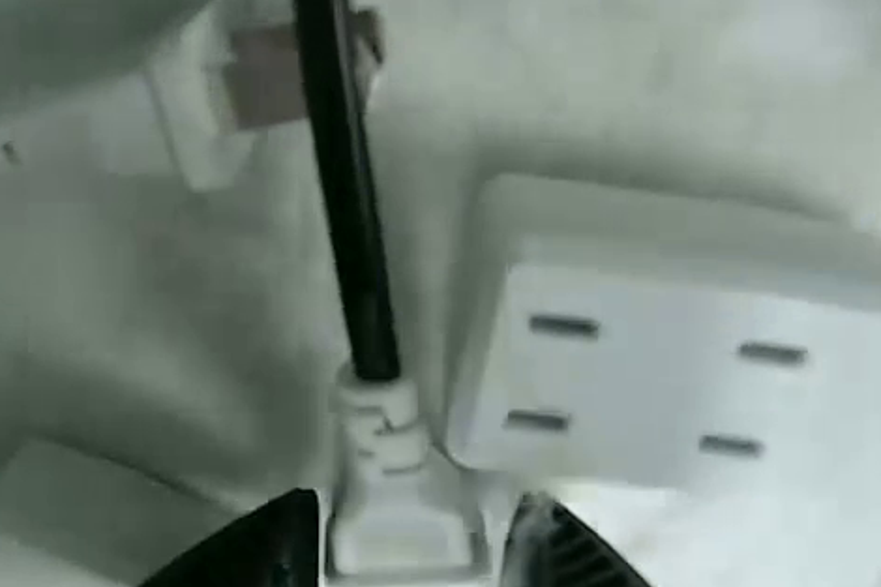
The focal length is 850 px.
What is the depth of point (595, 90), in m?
0.105
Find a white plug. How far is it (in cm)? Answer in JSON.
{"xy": [405, 526], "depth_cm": 12.1}
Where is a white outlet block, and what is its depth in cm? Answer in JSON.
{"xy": [660, 338], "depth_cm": 10.1}
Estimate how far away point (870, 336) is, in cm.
9.8
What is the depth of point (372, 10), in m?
0.100
